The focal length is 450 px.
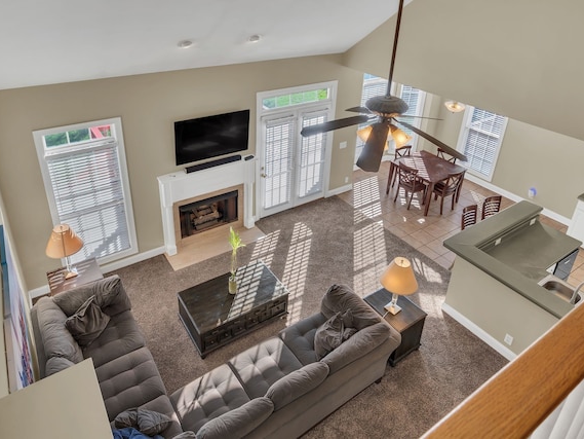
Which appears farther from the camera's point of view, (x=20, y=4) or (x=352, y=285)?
(x=352, y=285)

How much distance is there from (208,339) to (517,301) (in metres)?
3.54

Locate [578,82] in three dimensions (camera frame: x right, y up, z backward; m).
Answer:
(2.81, 1.34, -4.28)

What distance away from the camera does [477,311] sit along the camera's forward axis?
5518 millimetres

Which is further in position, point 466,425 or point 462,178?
point 462,178

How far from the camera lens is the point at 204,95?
6255 mm

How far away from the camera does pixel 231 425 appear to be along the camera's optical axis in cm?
346

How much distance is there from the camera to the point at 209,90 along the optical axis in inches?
247

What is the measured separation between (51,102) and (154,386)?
3.37 metres

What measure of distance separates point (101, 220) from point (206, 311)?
2151 mm

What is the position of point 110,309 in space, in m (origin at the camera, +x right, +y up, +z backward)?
(-2.03, -1.01, -5.07)

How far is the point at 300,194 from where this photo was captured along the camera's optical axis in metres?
8.33

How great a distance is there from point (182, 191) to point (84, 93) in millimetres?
1825

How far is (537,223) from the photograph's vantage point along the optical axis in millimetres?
6026

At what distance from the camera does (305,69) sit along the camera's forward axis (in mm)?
7157

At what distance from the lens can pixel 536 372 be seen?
733mm

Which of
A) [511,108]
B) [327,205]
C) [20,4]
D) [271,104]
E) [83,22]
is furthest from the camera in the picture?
[327,205]

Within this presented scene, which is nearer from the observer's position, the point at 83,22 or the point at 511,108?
the point at 83,22

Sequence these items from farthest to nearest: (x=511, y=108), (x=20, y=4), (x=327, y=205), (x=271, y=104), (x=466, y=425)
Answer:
(x=327, y=205)
(x=271, y=104)
(x=511, y=108)
(x=20, y=4)
(x=466, y=425)

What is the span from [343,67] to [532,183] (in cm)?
428

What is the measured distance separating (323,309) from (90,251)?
3.44 m

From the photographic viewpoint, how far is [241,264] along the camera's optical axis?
22.2ft

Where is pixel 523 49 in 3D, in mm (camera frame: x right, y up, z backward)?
(2446, 1785, -4615)
